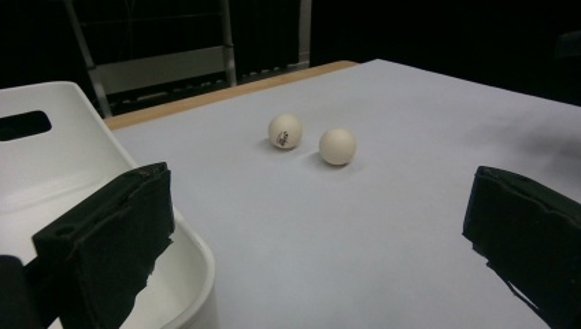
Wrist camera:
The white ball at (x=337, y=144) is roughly 3.7 cm across.
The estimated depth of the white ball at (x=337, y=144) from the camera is 30.6 cm.
